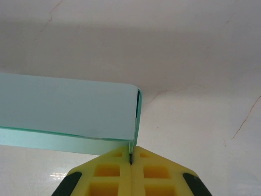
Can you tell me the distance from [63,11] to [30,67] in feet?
0.270

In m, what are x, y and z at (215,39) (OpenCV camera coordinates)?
(0.103, -0.070, 0.191)

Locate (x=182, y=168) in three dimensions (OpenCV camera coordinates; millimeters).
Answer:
(22, 30, 67)

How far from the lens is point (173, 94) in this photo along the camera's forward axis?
19.3cm

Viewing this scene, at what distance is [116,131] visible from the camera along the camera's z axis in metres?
0.077

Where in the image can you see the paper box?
(65, 106)

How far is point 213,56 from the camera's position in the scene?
0.191 m

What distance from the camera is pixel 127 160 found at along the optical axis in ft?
0.241

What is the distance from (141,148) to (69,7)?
7.77 inches

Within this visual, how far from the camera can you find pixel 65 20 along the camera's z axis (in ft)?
0.654

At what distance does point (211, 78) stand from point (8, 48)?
0.841ft

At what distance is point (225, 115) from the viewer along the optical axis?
19.0cm

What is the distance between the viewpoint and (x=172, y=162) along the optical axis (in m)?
0.073

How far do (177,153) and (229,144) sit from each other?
0.204ft

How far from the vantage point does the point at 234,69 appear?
189mm
